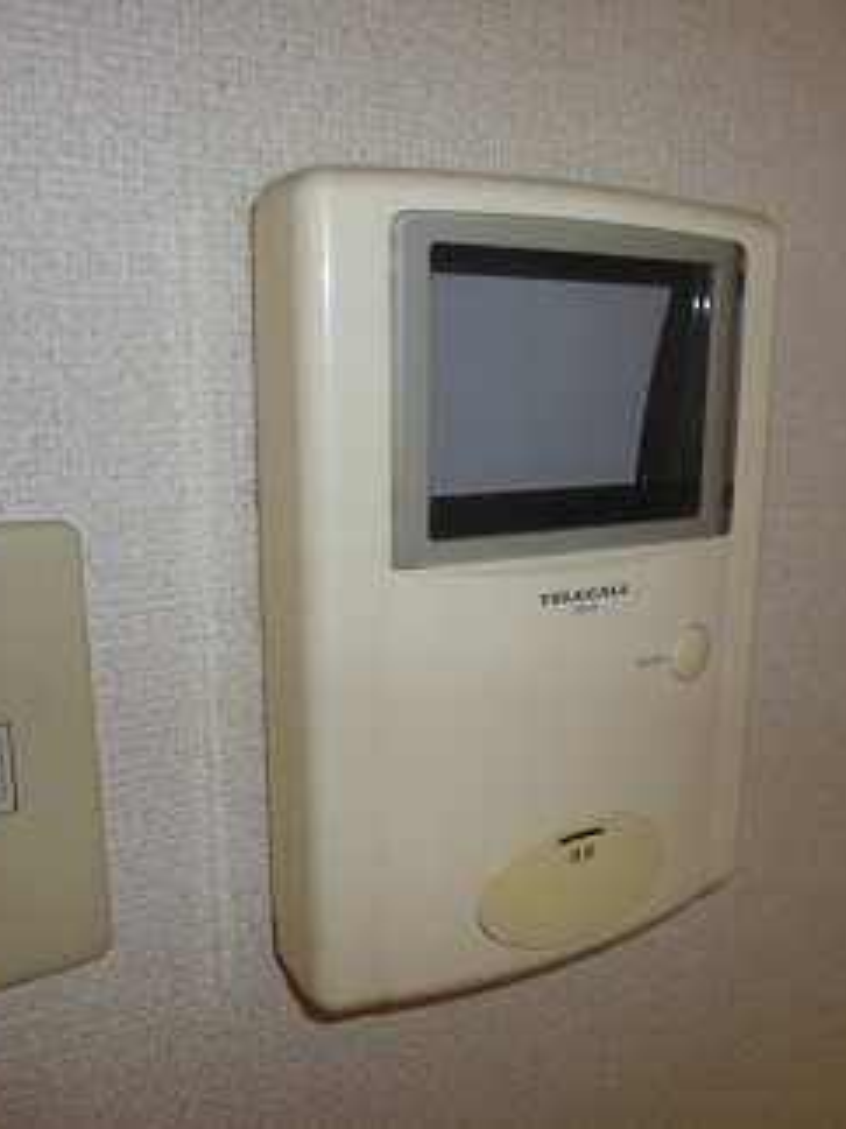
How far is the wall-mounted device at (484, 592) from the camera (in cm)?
31.6
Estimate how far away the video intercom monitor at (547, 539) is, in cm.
31.6
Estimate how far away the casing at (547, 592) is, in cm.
31.6
